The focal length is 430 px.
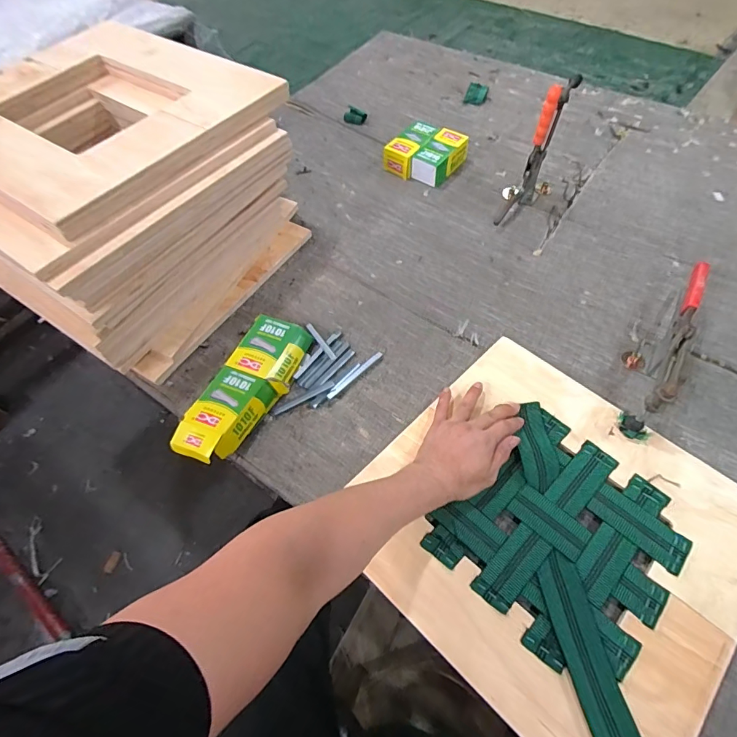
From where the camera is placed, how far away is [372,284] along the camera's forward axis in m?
0.787

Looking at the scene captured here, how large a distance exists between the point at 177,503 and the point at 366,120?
3.641ft

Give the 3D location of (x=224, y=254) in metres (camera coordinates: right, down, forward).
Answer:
(-0.243, -0.192, 0.740)

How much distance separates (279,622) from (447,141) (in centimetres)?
91.6

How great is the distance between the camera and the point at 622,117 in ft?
3.284

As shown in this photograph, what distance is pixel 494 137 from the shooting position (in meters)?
0.996

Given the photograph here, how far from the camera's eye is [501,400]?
0.636m

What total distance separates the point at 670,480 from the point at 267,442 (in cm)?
54.5

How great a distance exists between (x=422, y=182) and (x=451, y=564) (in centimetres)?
74.3

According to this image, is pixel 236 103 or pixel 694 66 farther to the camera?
pixel 694 66

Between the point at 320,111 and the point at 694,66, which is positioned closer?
the point at 320,111

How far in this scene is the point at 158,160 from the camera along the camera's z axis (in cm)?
57.1

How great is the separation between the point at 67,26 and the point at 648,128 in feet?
4.554

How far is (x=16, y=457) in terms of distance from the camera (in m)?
1.241

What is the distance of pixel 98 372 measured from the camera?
1357 millimetres

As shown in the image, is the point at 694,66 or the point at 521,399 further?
the point at 694,66

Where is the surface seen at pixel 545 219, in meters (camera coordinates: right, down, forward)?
(0.341, -0.286, 0.845)

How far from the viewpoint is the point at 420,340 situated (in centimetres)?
71.4

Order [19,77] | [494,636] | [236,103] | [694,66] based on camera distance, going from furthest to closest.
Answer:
[694,66] → [19,77] → [236,103] → [494,636]

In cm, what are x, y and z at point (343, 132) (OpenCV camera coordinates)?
(-5.8, -55.2, 103.3)

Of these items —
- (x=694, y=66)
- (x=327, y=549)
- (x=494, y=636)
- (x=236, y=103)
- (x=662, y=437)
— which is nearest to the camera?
(x=327, y=549)

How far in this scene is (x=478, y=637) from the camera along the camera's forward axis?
47.8 cm

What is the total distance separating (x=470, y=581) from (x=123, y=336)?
0.579m
